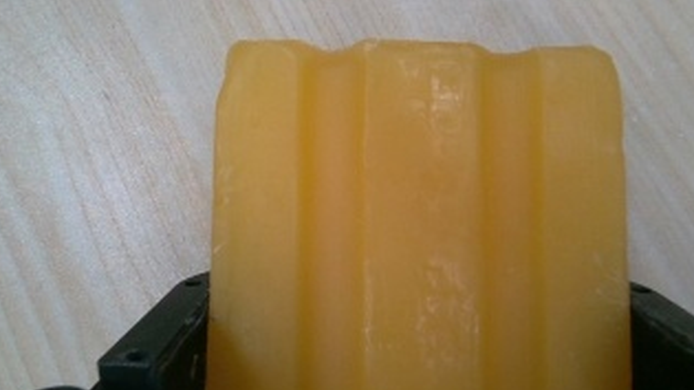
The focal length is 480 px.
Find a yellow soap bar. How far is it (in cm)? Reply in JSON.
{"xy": [417, 386], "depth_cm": 7.4}
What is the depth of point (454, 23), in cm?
11.6
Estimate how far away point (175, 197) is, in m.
0.112
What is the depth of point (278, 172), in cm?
7.8
